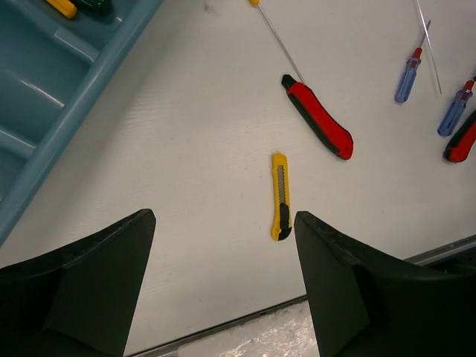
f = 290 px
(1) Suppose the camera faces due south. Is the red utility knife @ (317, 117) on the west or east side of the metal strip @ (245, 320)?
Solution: west
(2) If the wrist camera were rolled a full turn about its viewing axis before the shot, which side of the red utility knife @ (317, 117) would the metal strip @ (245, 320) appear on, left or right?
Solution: left
